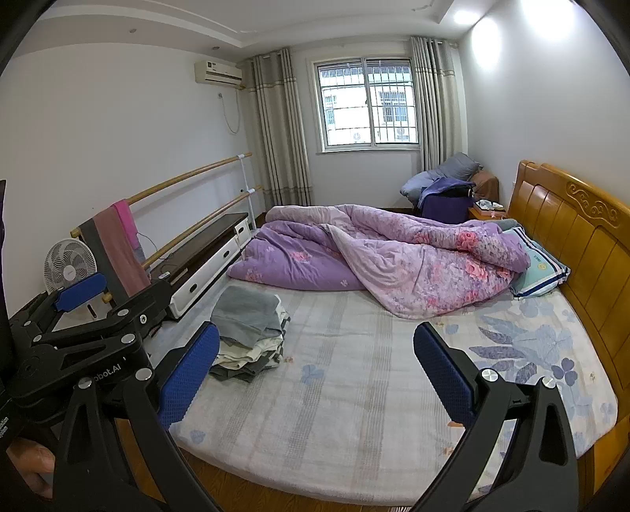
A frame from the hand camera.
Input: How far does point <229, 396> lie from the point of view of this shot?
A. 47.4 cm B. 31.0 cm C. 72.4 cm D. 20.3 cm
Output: C
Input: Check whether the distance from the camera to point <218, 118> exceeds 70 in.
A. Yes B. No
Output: A
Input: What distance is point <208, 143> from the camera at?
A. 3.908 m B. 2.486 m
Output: B
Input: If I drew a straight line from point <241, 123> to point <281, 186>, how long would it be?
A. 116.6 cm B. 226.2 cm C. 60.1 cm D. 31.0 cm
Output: A
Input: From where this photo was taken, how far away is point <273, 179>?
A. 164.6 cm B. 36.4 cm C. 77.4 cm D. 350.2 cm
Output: D
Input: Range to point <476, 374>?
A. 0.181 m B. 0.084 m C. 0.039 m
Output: B
